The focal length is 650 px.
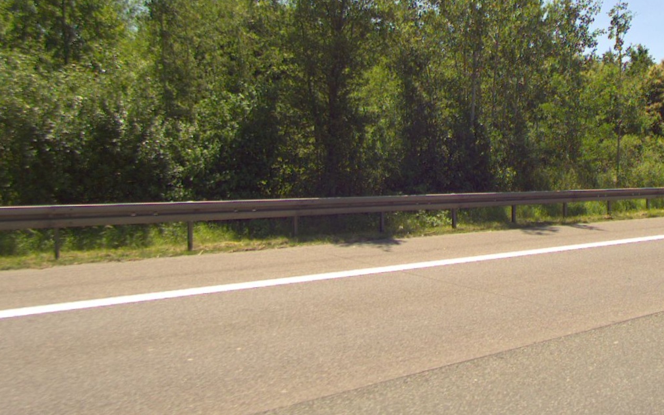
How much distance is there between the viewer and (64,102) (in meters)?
14.3

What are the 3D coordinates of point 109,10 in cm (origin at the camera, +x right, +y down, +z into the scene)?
(-760, -661, 2363)

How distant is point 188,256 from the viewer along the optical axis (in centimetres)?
1058

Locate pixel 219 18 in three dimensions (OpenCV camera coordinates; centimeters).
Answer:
(-266, -441, 1609)

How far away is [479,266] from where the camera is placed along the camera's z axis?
9.15m

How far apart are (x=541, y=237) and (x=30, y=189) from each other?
964 cm

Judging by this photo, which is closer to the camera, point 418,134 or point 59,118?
point 59,118

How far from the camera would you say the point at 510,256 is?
10.0 metres

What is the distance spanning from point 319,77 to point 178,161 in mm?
3647

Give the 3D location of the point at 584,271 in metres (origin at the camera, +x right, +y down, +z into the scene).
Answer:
(3.49, 0.86, 8.71)

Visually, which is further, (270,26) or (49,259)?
(270,26)

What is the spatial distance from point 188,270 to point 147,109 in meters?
8.89

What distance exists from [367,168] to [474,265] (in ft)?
25.3

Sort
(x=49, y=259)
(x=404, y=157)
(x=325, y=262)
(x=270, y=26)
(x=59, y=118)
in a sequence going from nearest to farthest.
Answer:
(x=325, y=262) < (x=49, y=259) < (x=59, y=118) < (x=270, y=26) < (x=404, y=157)

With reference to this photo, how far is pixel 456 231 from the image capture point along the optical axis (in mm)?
13577

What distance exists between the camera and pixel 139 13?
52.7 ft

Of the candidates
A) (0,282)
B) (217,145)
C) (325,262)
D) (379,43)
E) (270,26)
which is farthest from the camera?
(379,43)

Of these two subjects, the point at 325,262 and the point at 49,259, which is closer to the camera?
the point at 325,262

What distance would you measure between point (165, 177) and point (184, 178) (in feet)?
2.35

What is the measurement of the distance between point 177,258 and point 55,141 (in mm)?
4071

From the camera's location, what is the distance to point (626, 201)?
21.0m

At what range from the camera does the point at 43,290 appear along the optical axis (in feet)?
26.4

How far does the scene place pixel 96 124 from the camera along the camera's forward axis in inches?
526
